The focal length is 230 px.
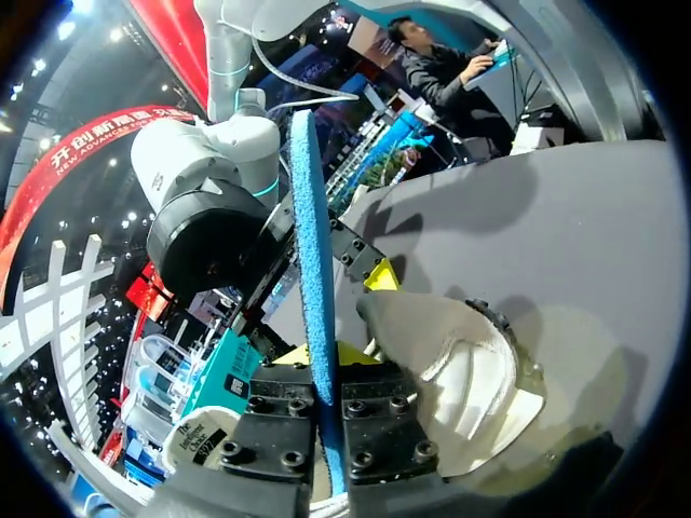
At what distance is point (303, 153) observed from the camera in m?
0.07

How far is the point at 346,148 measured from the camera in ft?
7.51

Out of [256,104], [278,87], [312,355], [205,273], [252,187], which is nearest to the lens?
[312,355]

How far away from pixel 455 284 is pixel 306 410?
0.673ft

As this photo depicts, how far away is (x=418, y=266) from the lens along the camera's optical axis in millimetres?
295

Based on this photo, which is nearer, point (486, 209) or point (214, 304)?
point (486, 209)

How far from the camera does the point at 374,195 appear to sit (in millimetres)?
725

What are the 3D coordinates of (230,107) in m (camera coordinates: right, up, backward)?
(-0.262, 0.370, -0.424)

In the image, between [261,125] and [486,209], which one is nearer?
[486,209]

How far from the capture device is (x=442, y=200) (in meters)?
0.34

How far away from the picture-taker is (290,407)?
0.203 feet

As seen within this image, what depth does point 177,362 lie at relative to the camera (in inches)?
171.44

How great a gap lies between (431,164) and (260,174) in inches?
99.35

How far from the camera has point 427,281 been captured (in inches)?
10.31

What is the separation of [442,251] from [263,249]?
0.705ft

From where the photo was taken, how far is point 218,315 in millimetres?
5579

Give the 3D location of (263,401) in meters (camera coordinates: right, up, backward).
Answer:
(-0.025, -0.049, -0.064)

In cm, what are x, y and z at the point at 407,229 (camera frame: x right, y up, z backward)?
(12.2, 5.1, -38.7)

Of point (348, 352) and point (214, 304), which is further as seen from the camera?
point (214, 304)

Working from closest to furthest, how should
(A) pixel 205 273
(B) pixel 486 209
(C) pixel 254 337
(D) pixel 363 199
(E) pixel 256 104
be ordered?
(A) pixel 205 273
(C) pixel 254 337
(B) pixel 486 209
(E) pixel 256 104
(D) pixel 363 199

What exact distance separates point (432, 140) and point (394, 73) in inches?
129.59

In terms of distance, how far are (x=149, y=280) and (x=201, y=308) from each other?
1.80m

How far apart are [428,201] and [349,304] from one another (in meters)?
0.23
